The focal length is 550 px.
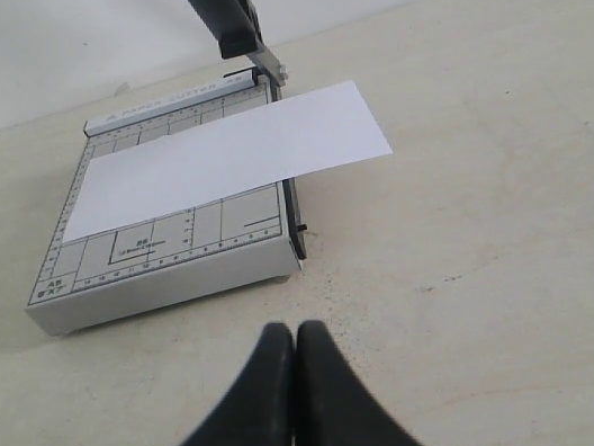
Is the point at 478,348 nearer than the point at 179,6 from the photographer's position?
Yes

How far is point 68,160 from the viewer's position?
0.579 meters

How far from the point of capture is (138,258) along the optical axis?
36.5 cm

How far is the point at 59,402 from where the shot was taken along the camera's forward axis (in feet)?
1.139

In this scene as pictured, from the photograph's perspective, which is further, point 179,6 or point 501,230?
point 179,6

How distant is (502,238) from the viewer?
0.338 m

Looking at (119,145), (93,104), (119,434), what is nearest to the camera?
(119,434)

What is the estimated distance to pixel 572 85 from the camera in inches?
16.77

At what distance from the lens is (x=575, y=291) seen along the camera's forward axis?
299 mm

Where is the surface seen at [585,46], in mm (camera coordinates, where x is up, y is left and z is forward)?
(145, -237, 457)

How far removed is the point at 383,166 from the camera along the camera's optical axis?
42.1 cm

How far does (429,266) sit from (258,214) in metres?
0.113

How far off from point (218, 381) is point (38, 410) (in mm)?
119

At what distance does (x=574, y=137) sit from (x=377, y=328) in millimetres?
198

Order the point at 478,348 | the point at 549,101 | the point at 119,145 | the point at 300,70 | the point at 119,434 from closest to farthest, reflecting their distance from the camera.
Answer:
the point at 478,348
the point at 119,434
the point at 549,101
the point at 119,145
the point at 300,70

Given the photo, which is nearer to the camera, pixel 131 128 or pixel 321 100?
pixel 321 100

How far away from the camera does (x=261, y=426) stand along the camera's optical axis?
0.078 m

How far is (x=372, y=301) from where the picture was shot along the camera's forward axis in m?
0.333

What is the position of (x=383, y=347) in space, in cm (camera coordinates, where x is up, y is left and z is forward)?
(-6.9, -4.8, 30.8)

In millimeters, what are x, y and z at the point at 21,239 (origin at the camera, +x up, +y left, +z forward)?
(-14, 243, 494)

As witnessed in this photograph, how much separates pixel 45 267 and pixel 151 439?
150 millimetres

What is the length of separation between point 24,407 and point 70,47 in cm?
40.9

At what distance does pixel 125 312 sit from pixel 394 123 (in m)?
0.256
